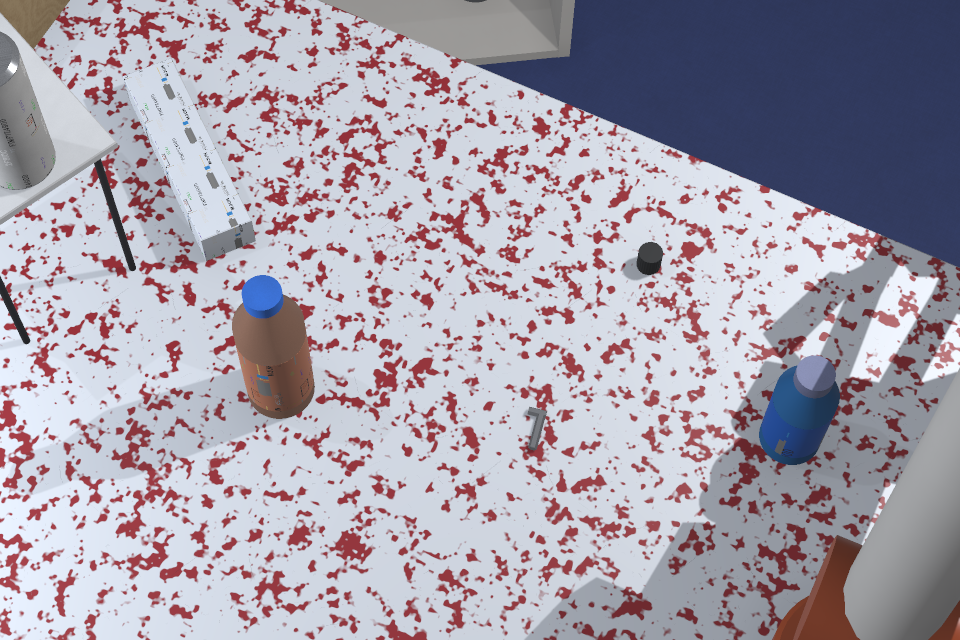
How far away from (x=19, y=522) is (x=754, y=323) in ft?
2.05

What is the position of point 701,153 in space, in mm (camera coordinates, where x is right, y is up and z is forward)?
(313, 235, 2542)

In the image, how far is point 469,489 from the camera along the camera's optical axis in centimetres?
144.6

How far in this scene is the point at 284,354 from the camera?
1.37 metres

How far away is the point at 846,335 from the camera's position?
4.965 feet

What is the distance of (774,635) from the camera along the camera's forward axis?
136.8 centimetres

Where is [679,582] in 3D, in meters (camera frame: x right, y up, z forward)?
(0.156, -0.206, 1.412)

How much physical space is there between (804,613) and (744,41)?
4.888ft

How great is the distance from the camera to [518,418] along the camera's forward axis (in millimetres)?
1475

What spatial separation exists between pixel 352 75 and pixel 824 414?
539 mm

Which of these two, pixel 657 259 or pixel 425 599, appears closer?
pixel 425 599

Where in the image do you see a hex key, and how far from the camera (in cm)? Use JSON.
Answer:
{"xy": [537, 426], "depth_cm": 146.5}

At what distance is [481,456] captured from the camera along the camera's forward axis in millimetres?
1459

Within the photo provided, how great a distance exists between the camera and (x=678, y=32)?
103.82 inches

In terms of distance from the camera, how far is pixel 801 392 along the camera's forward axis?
4.487 feet

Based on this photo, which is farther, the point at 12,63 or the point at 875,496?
the point at 875,496

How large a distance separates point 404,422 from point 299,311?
0.15m

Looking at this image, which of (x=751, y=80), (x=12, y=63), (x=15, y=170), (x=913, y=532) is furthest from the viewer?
(x=751, y=80)
